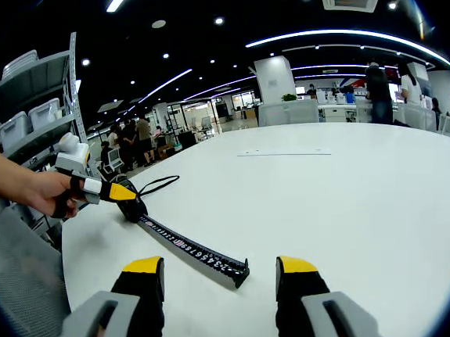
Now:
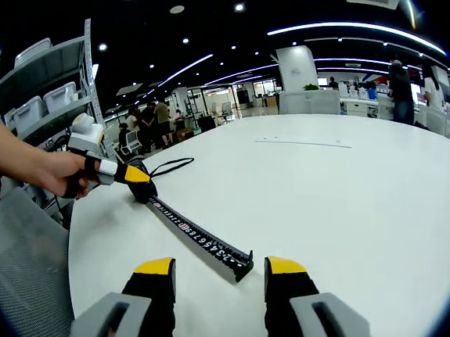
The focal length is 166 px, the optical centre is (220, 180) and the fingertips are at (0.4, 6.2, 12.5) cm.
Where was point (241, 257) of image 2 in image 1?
[237, 266]
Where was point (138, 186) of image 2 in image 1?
[127, 205]
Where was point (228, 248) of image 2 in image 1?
[224, 258]
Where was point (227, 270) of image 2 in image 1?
[226, 279]
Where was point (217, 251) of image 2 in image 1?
[215, 262]
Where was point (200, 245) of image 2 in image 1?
[197, 258]
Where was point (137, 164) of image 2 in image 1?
[126, 184]
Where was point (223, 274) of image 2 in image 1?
[222, 283]
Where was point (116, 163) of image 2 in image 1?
[100, 182]
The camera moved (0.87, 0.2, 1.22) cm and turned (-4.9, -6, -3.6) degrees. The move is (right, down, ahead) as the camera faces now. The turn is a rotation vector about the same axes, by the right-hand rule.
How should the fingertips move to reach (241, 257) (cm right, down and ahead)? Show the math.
Match in image 1: (237, 266)
Lens distortion: too large to triangulate
Depth by eye ≈ 13.7 cm
Right of the camera ≈ 1.8 cm
Down from the camera ≈ 7.0 cm
From the fingertips = (right, down, depth) − fingertips = (1.8, 7.0, 13.7) − (0.4, 6.2, 12.5) = (1.4, 0.8, 1.2) cm
Between the fingers? maybe
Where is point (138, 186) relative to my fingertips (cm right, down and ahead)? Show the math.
Match in image 1: (127, 205)
Lens distortion: too large to triangulate
Depth by eye ≈ 29.4 cm
Right of the camera ≈ -16.1 cm
Down from the camera ≈ 1.2 cm
From the fingertips = (right, down, depth) − fingertips = (-16.1, 1.2, 29.4) − (0.4, 6.2, 12.5) = (-16.5, -5.0, 16.9) cm
Between the fingers? no
